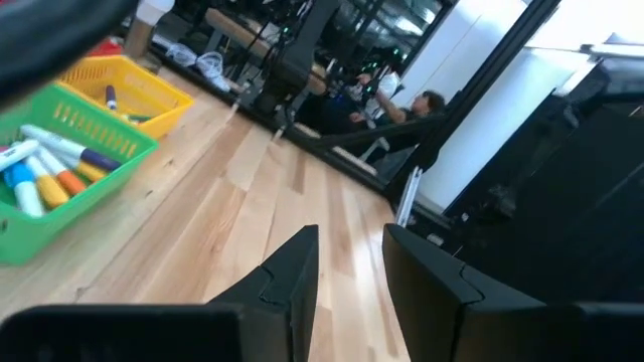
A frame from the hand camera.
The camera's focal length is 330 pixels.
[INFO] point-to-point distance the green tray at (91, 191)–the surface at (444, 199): 3.69 metres
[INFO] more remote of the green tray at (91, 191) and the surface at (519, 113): the surface at (519, 113)
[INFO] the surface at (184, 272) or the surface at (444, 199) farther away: the surface at (444, 199)
